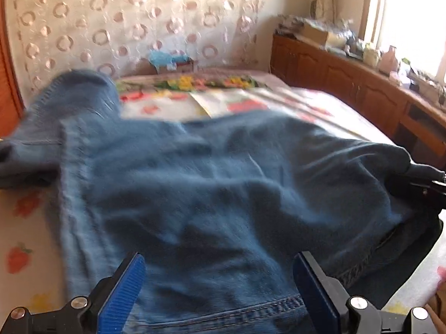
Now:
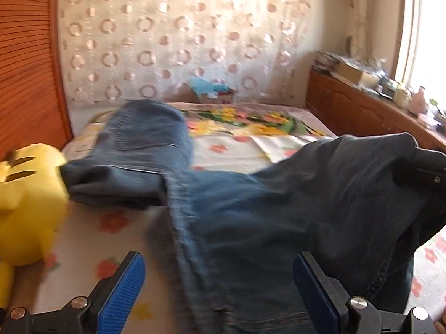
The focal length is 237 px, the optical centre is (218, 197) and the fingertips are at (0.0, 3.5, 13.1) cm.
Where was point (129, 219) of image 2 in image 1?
[41, 199]
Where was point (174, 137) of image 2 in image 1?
[93, 102]
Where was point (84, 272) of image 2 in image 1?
out of view
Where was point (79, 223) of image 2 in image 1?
out of view
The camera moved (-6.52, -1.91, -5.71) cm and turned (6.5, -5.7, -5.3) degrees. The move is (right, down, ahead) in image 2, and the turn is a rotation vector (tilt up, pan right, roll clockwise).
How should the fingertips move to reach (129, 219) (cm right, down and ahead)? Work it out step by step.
Same point in image 1: (41, 199)
Lens distortion: too large to triangulate
Depth by eye ≈ 29.3 cm
Right of the camera ≈ -11.6 cm
Down from the camera ≈ 2.9 cm
Offset = (right, down, depth) - fingertips = (-11.6, 2.9, 29.3) - (0.0, 3.5, 13.1) = (-11.6, -0.6, 16.2) cm
Is that point where the fingertips would close? no
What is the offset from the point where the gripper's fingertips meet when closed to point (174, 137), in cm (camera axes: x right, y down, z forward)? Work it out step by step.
Same point in image 1: (93, 102)
Lens distortion: too large to triangulate
Depth by eye ≈ 35.5 cm
Right of the camera ≈ -6.8 cm
Down from the camera ≈ -9.3 cm
Offset = (right, down, depth) - fingertips = (-6.8, -9.3, 35.5) - (0.0, 3.5, 13.1) = (-6.8, -12.8, 22.4) cm
Is that point where the fingertips would close? no
